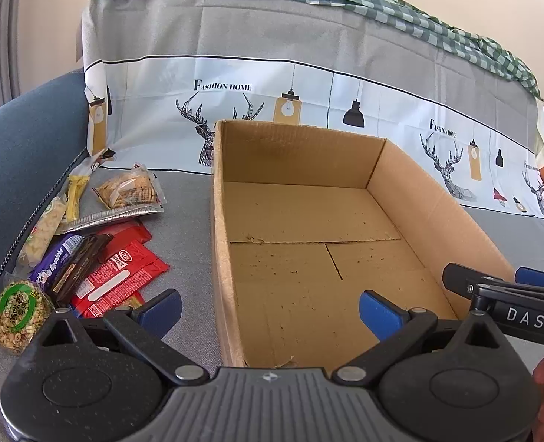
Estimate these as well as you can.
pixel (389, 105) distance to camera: 61.2cm
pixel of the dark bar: (81, 267)
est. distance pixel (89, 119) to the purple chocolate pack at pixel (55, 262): 30.3cm
